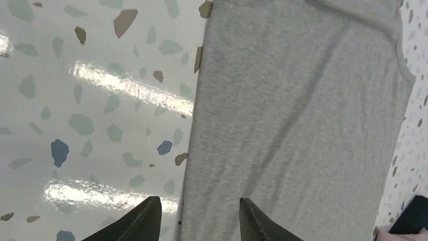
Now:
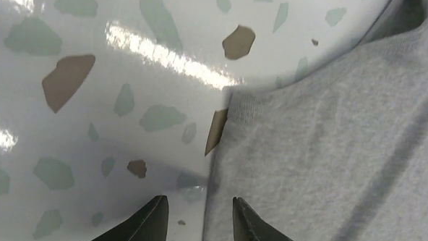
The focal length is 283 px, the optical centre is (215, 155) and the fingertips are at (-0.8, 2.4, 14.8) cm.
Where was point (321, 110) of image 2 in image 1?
[267, 16]
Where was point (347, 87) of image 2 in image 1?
[281, 6]
